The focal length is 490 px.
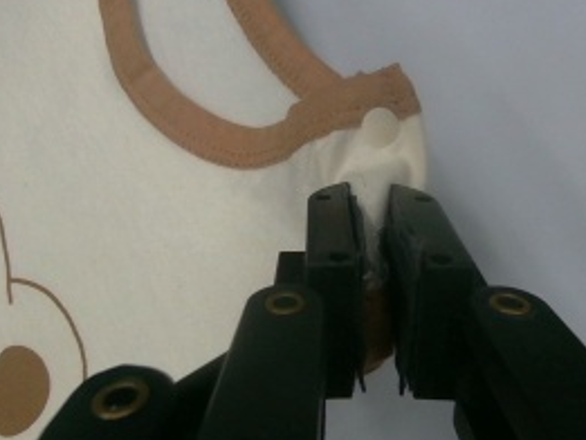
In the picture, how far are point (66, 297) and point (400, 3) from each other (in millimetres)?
173

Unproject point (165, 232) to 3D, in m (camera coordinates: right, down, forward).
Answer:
(-0.042, 0.004, 0.164)

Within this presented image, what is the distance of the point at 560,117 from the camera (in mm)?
183

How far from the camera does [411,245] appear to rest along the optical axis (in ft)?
0.261

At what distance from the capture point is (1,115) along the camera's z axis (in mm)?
184

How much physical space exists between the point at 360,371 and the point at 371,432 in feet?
0.262

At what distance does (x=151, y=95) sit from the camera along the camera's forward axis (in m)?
0.171

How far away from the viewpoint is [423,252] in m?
0.076

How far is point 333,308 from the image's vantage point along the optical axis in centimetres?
7.7

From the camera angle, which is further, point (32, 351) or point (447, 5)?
point (447, 5)

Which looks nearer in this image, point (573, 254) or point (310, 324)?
point (310, 324)

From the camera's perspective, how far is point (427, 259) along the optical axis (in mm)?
75

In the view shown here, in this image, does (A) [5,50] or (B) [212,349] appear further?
(A) [5,50]

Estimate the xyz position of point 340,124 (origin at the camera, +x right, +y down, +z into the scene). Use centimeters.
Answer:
(1.2, -2.4, 12.1)

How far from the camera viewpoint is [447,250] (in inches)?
3.03

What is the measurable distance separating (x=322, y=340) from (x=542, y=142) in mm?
153

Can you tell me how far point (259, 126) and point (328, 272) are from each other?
0.093 metres

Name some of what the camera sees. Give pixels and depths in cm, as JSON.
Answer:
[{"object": "snap", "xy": [382, 126], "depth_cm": 10.9}]
